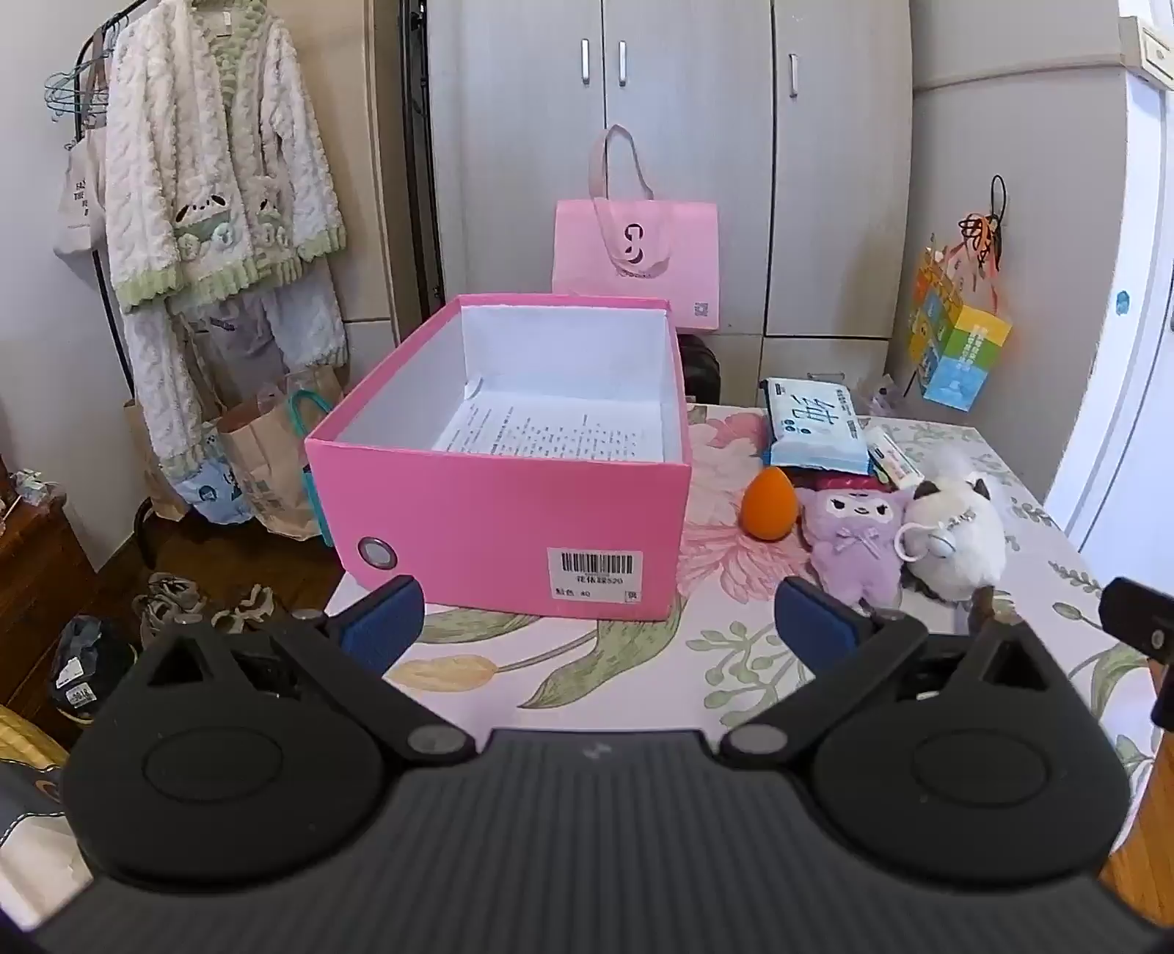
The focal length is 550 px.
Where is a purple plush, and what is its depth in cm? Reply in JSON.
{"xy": [850, 528], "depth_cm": 32.6}
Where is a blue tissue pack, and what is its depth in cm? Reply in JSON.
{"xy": [817, 432], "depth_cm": 39.2}
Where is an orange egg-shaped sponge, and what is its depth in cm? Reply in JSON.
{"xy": [768, 518], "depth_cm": 35.4}
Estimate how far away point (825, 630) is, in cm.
10.6
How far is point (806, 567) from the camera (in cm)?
34.4
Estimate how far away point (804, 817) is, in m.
0.045
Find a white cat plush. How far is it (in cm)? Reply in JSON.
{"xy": [952, 541], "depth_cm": 27.5}
